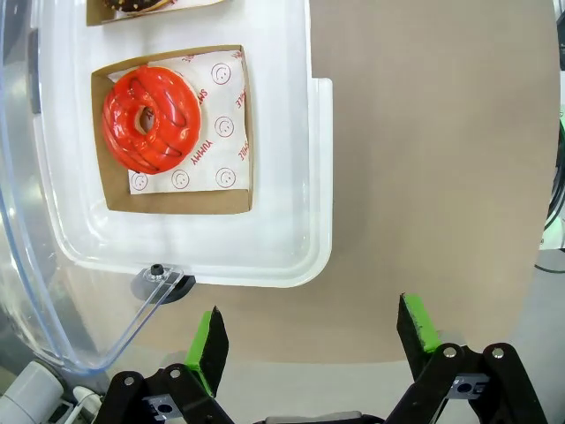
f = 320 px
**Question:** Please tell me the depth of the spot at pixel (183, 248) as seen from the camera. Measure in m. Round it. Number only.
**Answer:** 0.30

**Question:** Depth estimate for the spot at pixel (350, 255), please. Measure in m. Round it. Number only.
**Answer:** 0.30

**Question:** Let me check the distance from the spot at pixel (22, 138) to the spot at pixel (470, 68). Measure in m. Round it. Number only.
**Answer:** 0.45

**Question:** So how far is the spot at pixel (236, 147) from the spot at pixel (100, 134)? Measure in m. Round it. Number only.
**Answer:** 0.13

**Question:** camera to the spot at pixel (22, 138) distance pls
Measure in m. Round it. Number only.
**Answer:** 0.25

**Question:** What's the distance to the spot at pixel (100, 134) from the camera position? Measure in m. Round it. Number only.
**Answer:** 0.25

